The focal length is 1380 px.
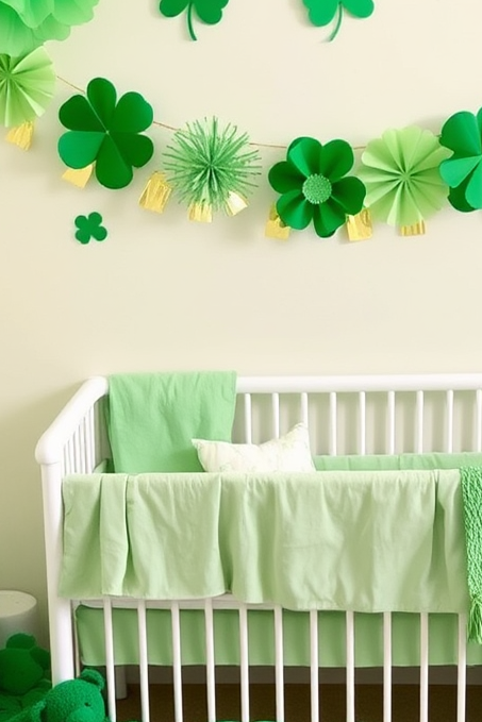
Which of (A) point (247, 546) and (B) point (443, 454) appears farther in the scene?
(B) point (443, 454)

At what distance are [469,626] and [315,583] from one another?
29 centimetres

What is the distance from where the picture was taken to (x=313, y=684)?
252 centimetres

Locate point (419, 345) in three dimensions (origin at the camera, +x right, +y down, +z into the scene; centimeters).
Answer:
(39, -3, 302)

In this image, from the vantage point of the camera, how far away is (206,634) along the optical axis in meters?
2.53

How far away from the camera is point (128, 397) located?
297 centimetres

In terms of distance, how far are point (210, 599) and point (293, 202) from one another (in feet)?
2.97

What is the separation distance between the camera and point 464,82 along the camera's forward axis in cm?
295

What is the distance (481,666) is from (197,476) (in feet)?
3.11

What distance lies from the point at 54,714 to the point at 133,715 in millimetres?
525

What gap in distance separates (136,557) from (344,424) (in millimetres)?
752

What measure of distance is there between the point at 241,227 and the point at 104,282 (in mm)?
319

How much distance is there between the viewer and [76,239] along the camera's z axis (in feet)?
9.91

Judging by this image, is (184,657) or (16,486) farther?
(16,486)

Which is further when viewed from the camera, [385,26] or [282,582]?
[385,26]

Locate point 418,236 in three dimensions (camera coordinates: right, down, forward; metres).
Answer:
(0.38, -0.27, 2.99)

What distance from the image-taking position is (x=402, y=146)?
9.60 feet

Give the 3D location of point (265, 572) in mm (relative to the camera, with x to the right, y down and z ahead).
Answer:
(44, 384, 2489)

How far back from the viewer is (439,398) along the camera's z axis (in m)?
3.03

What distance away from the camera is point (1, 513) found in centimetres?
311

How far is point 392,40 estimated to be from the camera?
2.95m
